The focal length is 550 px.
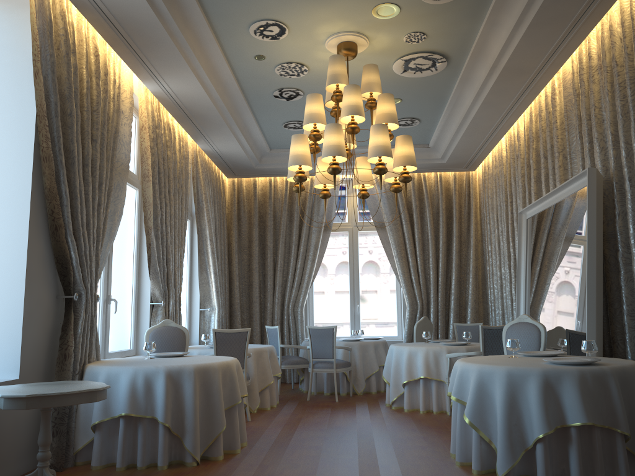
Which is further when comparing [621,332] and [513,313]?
[513,313]

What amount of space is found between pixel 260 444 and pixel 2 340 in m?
2.49

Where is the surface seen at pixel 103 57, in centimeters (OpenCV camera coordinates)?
(-229, -193, 587)

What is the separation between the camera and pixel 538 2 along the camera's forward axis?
5108mm

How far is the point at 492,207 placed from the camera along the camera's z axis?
10020 millimetres

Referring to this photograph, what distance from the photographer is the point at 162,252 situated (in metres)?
7.37

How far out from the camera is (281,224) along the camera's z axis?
10.9 m

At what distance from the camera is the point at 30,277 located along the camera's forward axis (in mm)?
4591

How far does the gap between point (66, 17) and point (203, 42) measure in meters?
1.49

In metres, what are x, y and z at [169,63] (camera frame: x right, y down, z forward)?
(-1.65, -1.95, 6.15)

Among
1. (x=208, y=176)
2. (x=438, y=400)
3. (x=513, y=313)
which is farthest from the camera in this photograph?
(x=208, y=176)

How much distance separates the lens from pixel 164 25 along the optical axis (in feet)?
17.7

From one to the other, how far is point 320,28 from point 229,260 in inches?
233

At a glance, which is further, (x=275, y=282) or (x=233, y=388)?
(x=275, y=282)

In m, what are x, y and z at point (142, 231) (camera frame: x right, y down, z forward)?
(-2.38, -0.09, 7.46)

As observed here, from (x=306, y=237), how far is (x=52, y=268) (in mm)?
6292

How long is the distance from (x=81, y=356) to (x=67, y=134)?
200cm

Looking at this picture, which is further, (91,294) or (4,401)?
(91,294)

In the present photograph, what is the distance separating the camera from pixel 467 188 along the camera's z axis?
1096cm

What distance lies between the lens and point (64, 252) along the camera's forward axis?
4.91 meters

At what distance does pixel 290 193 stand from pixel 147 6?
6388 mm

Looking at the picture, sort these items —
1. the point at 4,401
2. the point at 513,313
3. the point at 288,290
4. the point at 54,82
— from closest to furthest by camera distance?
the point at 4,401 → the point at 54,82 → the point at 513,313 → the point at 288,290

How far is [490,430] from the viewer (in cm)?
430
